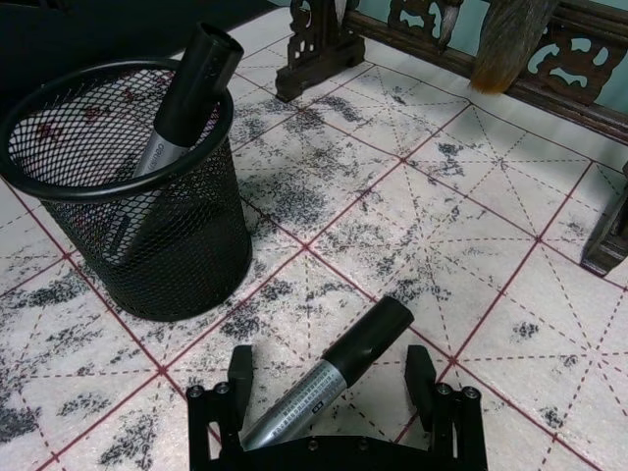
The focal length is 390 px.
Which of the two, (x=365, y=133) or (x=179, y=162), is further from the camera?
(x=365, y=133)

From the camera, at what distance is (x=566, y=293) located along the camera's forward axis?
0.210 meters

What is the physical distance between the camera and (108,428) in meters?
0.169

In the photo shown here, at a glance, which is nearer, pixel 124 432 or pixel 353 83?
pixel 124 432

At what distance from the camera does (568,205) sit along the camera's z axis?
25.0cm

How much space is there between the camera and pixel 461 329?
0.199 metres

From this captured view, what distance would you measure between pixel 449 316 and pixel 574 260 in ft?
0.288

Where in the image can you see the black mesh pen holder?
[148,246]

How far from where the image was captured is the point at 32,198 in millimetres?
256

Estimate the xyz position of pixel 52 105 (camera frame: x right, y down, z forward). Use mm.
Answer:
(-118, -59, 174)

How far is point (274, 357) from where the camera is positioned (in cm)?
19.1

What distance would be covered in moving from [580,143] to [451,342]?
0.203m

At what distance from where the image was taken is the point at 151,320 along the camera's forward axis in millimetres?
201

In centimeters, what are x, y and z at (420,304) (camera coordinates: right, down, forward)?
(5.8, 3.7, 20.8)

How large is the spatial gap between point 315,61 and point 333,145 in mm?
86

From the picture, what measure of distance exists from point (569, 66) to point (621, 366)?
0.161m

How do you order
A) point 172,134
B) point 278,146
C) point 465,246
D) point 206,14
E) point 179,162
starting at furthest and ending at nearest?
point 206,14 > point 278,146 > point 465,246 > point 172,134 > point 179,162

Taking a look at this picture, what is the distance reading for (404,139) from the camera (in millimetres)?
290
